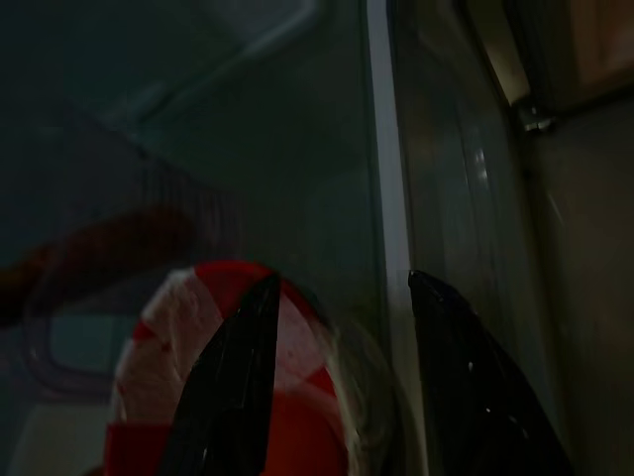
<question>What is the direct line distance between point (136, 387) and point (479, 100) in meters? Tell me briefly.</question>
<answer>Approximately 0.410 m.</answer>
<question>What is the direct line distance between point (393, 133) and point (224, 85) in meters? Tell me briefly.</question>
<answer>Approximately 0.186 m.</answer>
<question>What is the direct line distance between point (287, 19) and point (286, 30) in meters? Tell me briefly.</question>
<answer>Approximately 0.008 m.</answer>
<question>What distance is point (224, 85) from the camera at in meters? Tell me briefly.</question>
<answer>Close to 0.336 m.</answer>
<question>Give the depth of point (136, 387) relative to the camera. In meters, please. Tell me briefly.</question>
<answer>Estimated at 0.188 m.</answer>
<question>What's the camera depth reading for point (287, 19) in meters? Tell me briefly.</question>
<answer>0.288 m.</answer>
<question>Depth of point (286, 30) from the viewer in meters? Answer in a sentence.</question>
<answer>It's roughly 0.294 m from the lens.</answer>
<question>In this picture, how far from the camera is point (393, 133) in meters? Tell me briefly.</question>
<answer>0.216 m.</answer>
